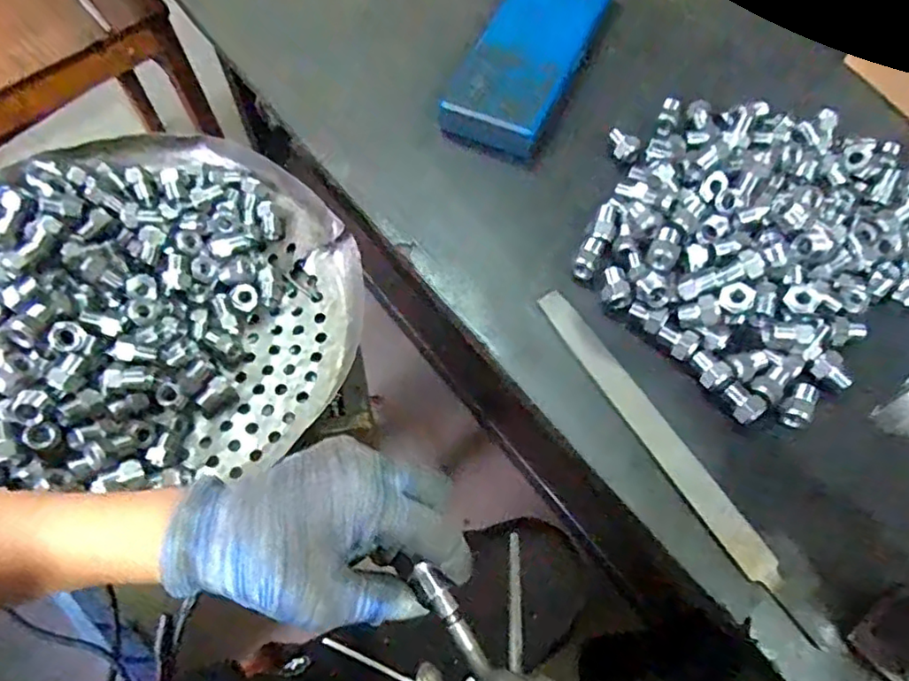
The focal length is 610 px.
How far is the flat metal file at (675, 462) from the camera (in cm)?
43.1
